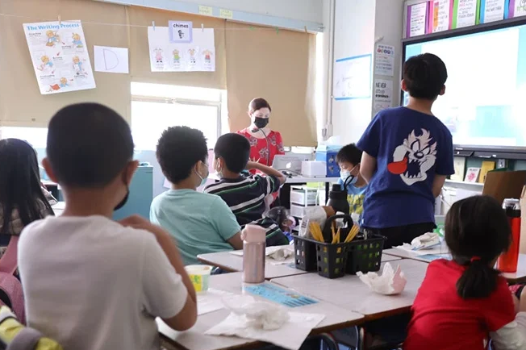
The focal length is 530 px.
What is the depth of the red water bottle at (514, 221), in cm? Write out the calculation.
Opposite edges: (513, 198), (507, 272)
Physical size across the line of sight ≈ 25.0 cm
Size in the image = sqrt((513 - 507)^2 + (272 - 198)^2) = 74 px
Depth = focal length * physical size / size in the image = 530 * 25.0 / 74 = 179.1 cm
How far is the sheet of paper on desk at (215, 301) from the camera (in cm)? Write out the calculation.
Opposite edges: (197, 302), (230, 292)
Physical size across the line of sight ≈ 9.1 cm
Size in the image = sqrt((230 - 197)^2 + (302 - 292)^2) = 34 px
Depth = focal length * physical size / size in the image = 530 * 9.1 / 34 = 141.9 cm
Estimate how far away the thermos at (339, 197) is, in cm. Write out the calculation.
Opposite edges: (338, 183), (338, 212)
Physical size across the line of sight ≈ 12.2 cm
Size in the image = 212 - 183 = 29 px
Depth = focal length * physical size / size in the image = 530 * 12.2 / 29 = 223.0 cm
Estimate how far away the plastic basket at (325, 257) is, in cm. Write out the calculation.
Opposite edges: (294, 256), (348, 256)
Physical size across the line of sight ≈ 17.6 cm
Size in the image = 348 - 294 = 54 px
Depth = focal length * physical size / size in the image = 530 * 17.6 / 54 = 172.7 cm
